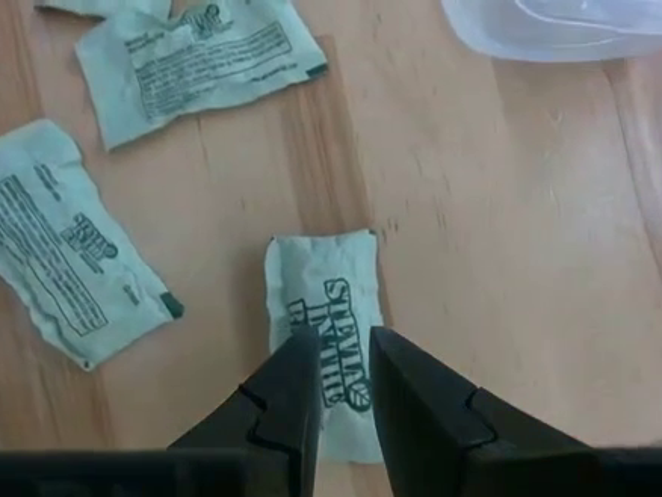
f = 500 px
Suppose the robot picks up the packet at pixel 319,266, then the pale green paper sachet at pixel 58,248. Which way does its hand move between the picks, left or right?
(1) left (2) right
1
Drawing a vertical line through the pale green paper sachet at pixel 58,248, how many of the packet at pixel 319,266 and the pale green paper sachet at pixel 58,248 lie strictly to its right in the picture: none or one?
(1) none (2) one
2
